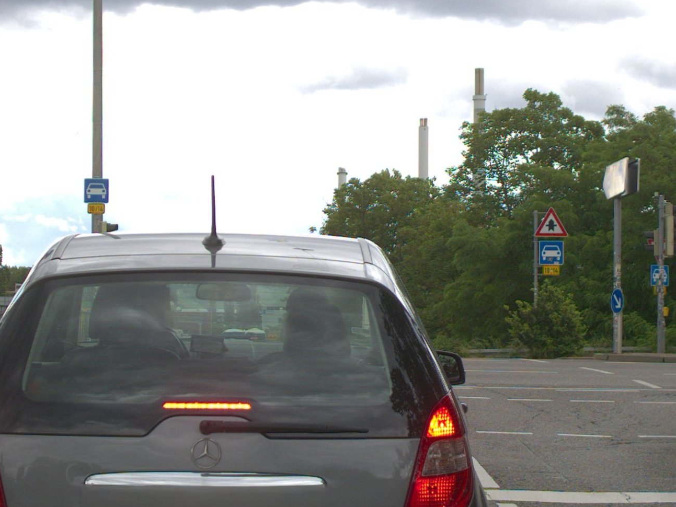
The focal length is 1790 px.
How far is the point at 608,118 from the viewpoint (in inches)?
2926

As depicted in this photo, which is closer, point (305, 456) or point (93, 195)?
point (305, 456)

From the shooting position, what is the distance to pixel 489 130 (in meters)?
76.7

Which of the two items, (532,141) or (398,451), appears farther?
(532,141)

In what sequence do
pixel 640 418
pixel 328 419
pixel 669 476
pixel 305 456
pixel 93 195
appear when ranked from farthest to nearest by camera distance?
pixel 93 195 → pixel 640 418 → pixel 669 476 → pixel 328 419 → pixel 305 456

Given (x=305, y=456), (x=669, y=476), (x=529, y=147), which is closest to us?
(x=305, y=456)

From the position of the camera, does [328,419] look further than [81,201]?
No

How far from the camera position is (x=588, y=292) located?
182 ft

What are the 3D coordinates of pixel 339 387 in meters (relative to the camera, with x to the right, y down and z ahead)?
(0.00, 0.41, 5.54)

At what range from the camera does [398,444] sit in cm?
510

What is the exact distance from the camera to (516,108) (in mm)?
75879

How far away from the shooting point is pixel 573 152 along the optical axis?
238 ft

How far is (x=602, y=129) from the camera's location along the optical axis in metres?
74.3

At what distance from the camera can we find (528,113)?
74299 millimetres

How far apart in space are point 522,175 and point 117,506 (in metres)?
71.0

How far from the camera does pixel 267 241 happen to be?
6108 millimetres

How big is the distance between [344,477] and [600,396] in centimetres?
1572

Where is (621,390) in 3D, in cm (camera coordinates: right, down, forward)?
(337, 162, 2131)

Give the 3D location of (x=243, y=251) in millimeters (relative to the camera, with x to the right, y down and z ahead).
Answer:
(-300, -7, 5718)

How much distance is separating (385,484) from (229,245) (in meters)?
1.13

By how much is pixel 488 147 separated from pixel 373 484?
226 ft

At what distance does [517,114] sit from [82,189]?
113 feet

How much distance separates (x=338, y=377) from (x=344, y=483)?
349mm
